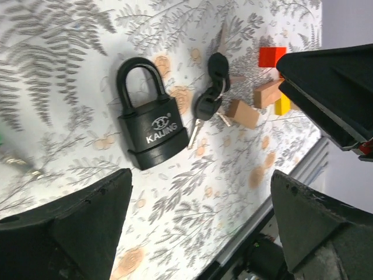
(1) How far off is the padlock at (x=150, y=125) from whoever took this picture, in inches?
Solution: 8.1 inches.
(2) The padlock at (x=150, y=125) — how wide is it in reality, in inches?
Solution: 2.1 inches.
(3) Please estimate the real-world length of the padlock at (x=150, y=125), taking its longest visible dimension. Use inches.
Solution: 3.5 inches.
